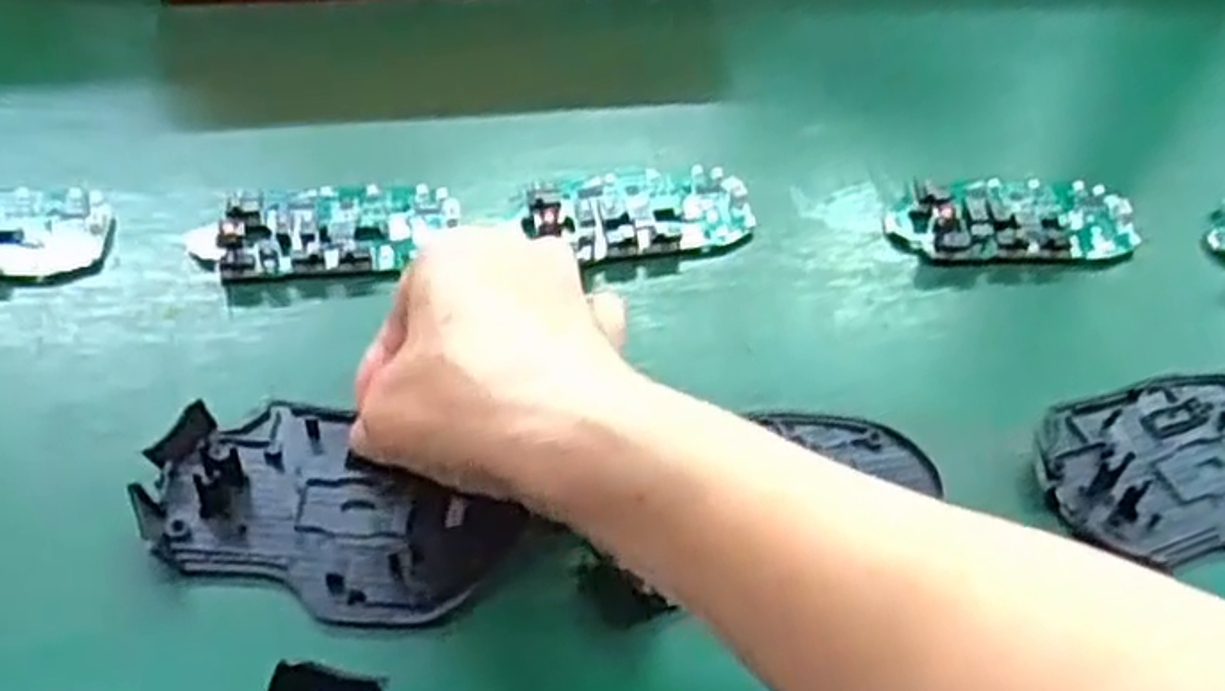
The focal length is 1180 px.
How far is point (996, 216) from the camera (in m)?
0.465
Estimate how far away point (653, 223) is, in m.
0.457
